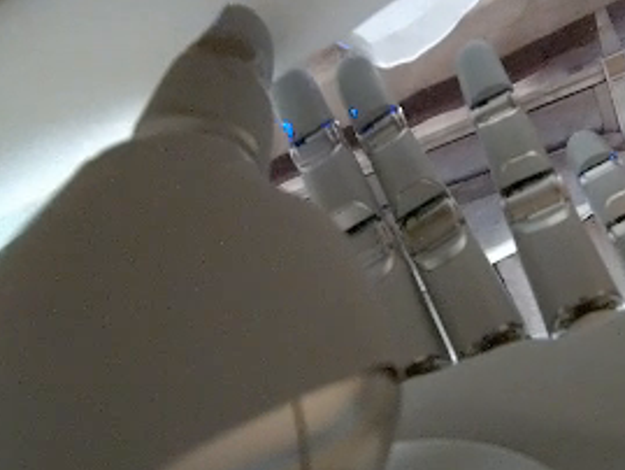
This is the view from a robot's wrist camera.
**Point 558,264 — depth (cm)? Format: JSON**
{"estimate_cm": 10.3}

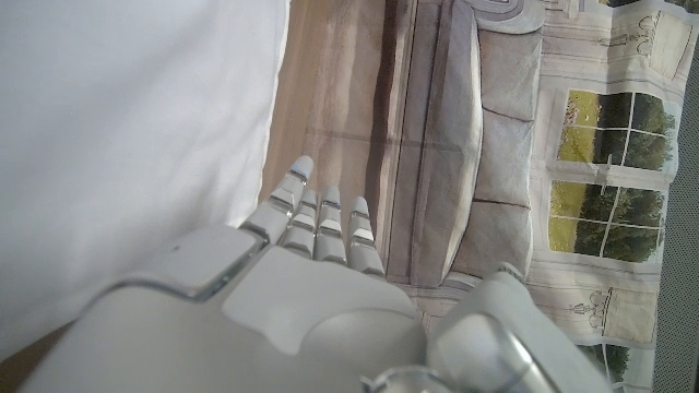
**Point 105,137 — depth (cm)? Format: JSON**
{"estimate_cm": 10.5}

